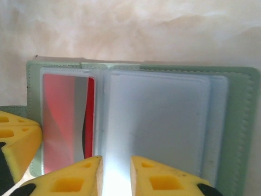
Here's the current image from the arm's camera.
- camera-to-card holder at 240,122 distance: 8.6 centimeters
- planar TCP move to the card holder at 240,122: 5.9 centimeters to the right; 2.4 centimeters up
